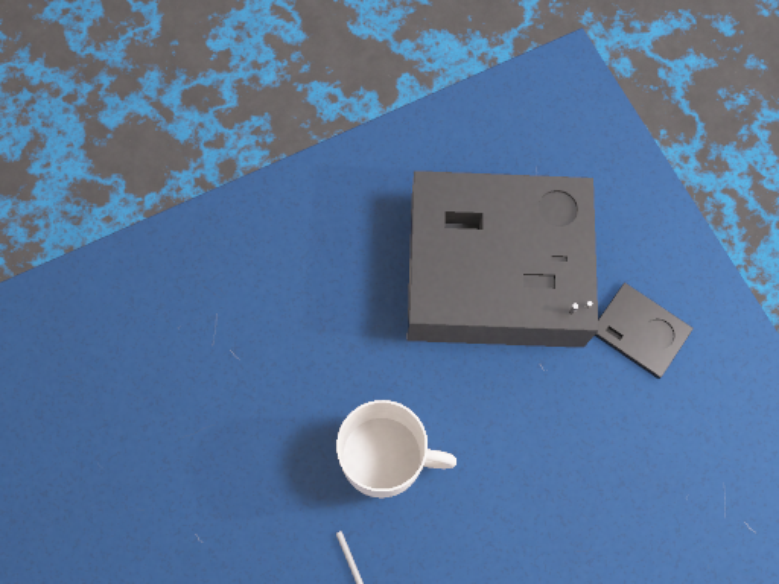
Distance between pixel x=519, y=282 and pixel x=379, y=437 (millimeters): 203
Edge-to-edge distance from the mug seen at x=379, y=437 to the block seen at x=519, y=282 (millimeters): 79
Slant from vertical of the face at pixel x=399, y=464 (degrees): 90
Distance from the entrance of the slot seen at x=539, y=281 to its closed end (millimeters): 5
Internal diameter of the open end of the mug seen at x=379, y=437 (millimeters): 77
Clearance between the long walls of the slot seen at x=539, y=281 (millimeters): 14
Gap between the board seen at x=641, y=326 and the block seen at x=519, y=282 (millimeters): 6
